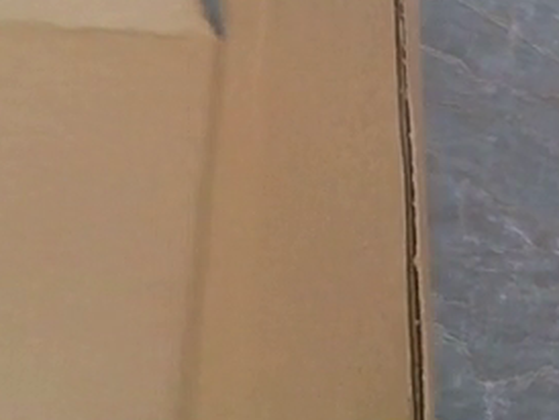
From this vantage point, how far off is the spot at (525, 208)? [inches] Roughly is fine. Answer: 15 inches or so.
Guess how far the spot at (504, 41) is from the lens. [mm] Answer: 422 millimeters from the camera.
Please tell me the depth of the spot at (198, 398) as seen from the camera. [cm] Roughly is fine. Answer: 32 centimeters or so.
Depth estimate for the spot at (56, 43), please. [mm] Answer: 386 millimeters from the camera.
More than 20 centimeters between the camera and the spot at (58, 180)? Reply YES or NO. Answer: YES
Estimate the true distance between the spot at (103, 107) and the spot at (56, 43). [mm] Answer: roughly 40 millimeters
